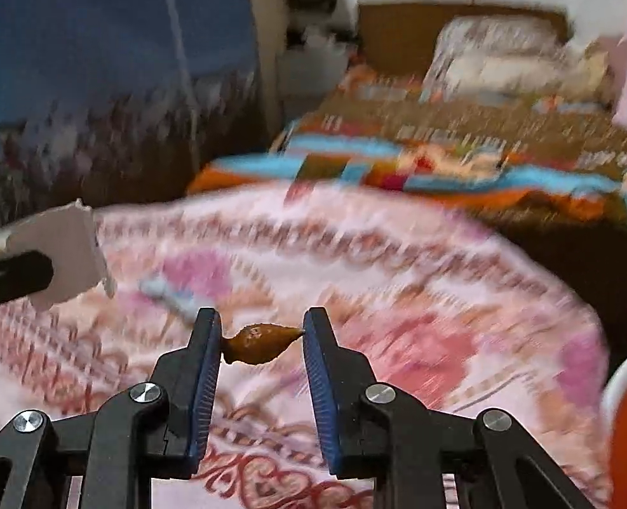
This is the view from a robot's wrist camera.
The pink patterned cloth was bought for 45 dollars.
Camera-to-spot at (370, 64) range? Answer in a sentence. The depth of the spot at (370, 64) is 85.6 in.
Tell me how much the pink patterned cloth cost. The pink patterned cloth cost 45 dollars.
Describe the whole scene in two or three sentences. A gripper with two dark jaws is in the foreground, with a small brown, pointed object between them, above a surface covered in pink and white patterned fabric. A torn-looking whitish piece is at the left edge, and part of a white and orange object shows at the right edge. Behind are a bed with a colorful cover and pillows, and a blue covering with a dark patterned lower part.
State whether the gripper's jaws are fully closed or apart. The jaws are apart, with a small brown object between them.
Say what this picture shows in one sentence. The picture shows a two-jawed gripper around a small brown object over a pink floral cloth, with a bed in the background.
